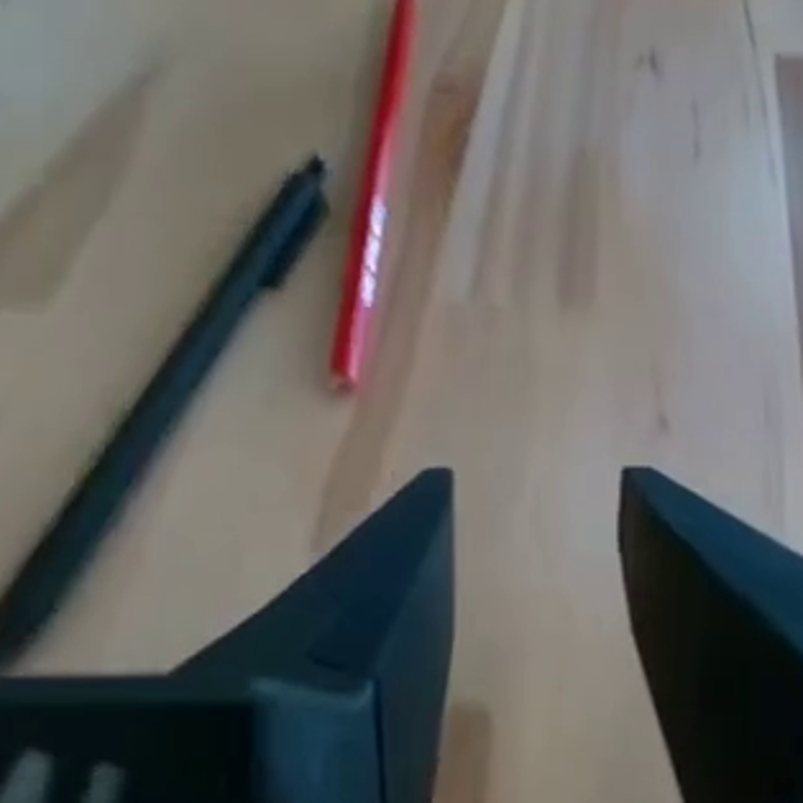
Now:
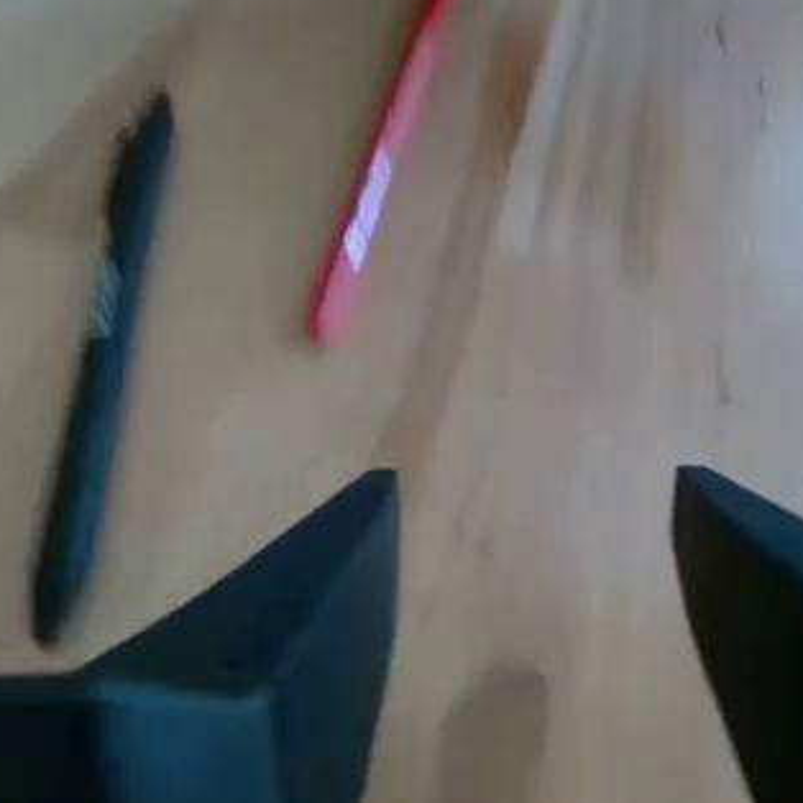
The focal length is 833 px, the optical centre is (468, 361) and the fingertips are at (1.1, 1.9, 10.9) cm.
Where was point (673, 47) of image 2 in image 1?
[608, 84]
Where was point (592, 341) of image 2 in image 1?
[530, 378]
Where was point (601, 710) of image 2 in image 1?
[546, 744]
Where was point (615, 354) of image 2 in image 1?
[553, 388]
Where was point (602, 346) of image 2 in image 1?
[540, 382]
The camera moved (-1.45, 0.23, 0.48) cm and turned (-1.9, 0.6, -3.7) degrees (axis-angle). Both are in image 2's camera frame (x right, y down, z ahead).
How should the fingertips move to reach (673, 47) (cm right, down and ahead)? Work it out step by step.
Same point in image 1: (608, 84)
Lens distortion: small
Corrected for the turn = (608, 84) rotated by (1.9, -0.6, 3.7) degrees = (619, 63)
Disparity in x = 619 - 673 = -54 px
Pixels from centre = 619 - 468 = 151 px
Depth = (focal length * move right - pixels from centre * move ahead) / disparity = (833 * (-1.45) - 151 * 0.48) / (-54) = (-1207.85 - 72.48) / (-54) = -1280.33 / (-54) = 23.7 cm
Right of the camera = (x - centre x) * depth / focal length = (673 - 468) * 23.7 / 833 = 5.8 cm
Down from the camera = (y - centre y) * depth / focal length = (47 - 361) * 23.7 / 833 = -8.9 cm
From the fingertips = (right, down, depth) - fingertips = (5.8, -8.9, 23.7) - (1.1, 1.9, 10.9) = (4.7, -10.8, 12.8) cm
Between the fingers? no
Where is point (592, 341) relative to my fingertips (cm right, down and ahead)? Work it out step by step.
Same point in image 1: (530, 378)
Lens distortion: small
Corrected for the turn = (530, 378) rotated by (1.9, -0.6, 3.7) degrees = (521, 354)
Disparity in x = 521 - 592 = -71 px
Pixels from centre = 521 - 468 = 53 px
Depth = (focal length * move right - pixels from centre * move ahead) / disparity = (833 * (-1.45) - 53 * 0.48) / (-71) = (-1207.85 - 25.44) / (-71) = -1233.29 / (-71) = 17.4 cm
Right of the camera = (x - centre x) * depth / focal length = (592 - 468) * 17.4 / 833 = 2.6 cm
Down from the camera = (y - centre y) * depth / focal length = (341 - 361) * 17.4 / 833 = -0.4 cm
From the fingertips = (right, down, depth) - fingertips = (2.6, -0.4, 17.4) - (1.1, 1.9, 10.9) = (1.5, -2.3, 6.5) cm
Between the fingers? no
